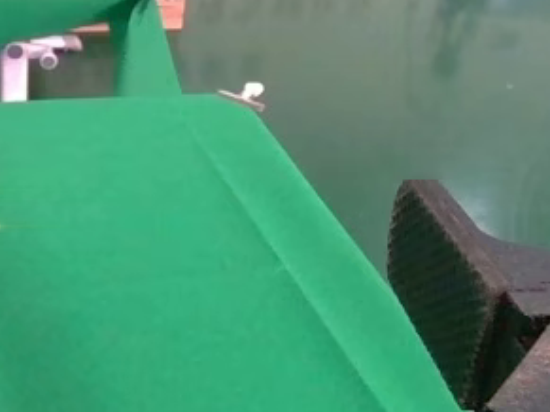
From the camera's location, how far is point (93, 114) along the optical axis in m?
1.040

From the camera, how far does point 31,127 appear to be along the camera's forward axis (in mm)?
994

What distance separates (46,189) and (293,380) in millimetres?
354

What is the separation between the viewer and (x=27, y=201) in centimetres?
87.6

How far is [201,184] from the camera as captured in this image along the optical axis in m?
0.947

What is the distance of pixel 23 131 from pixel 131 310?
1.115ft

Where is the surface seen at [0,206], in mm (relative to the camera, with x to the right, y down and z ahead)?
(-296, 2, 861)

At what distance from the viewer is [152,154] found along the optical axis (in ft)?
3.220

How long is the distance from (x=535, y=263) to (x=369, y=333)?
67.4 cm

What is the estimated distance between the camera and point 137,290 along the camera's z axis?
0.790 m

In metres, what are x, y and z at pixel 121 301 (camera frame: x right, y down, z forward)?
(-0.145, 0.090, 0.774)

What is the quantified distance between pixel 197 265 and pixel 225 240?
0.050 meters

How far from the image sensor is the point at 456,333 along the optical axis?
137mm

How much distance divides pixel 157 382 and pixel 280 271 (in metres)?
0.195

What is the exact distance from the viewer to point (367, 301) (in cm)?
82.9

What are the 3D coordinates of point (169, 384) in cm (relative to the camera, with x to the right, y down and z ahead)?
(-9.1, 15.1, 70.6)

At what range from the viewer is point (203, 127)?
1044 mm
